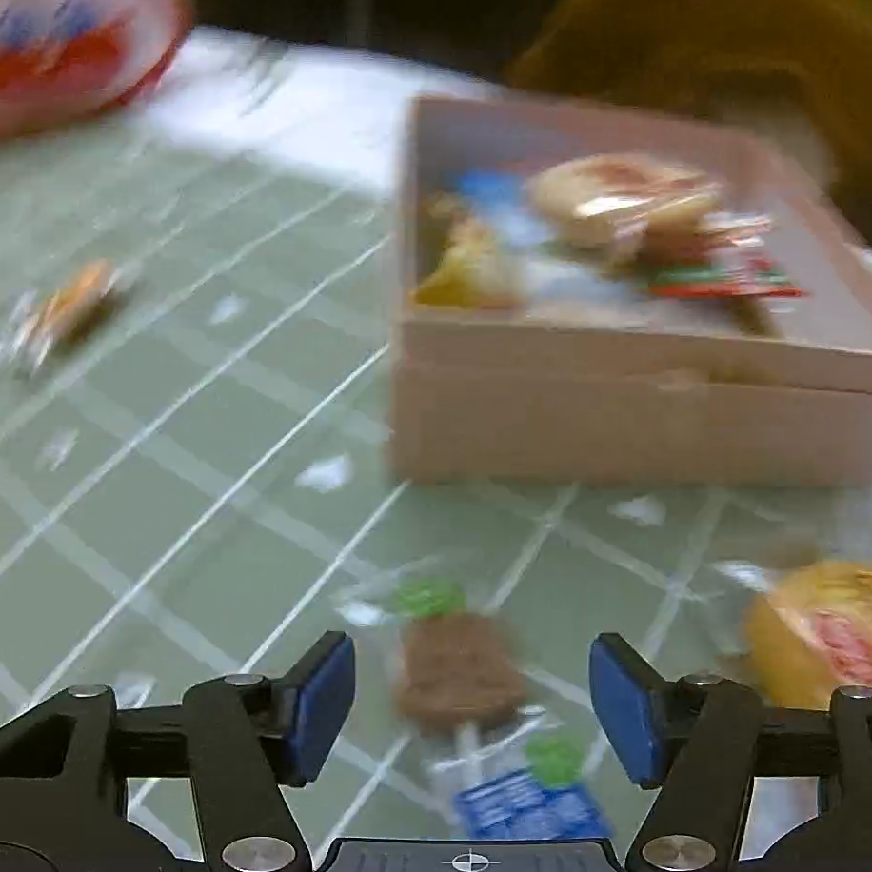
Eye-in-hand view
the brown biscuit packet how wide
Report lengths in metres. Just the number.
0.033
